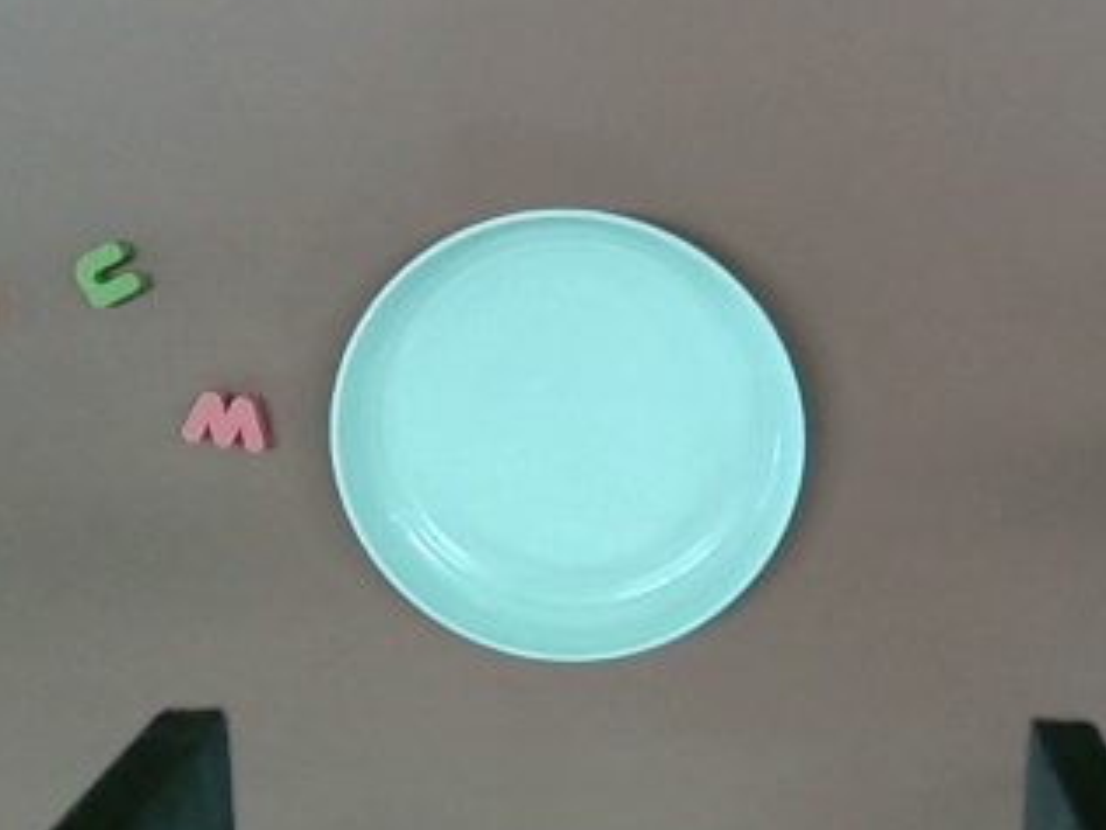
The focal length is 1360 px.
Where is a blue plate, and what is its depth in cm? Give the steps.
Pixel: (568, 411)
Opposite edges: (334, 436), (803, 436)
Size in pixels = 803 - 334 = 469 px
Physical size: about 19.7 cm
Distance = focal length * physical size / size in pixels = 1360 * 19.7 / 469 = 57.1 cm
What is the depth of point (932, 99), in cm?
56.2
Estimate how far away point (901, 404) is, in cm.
58.6
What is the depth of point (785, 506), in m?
0.57
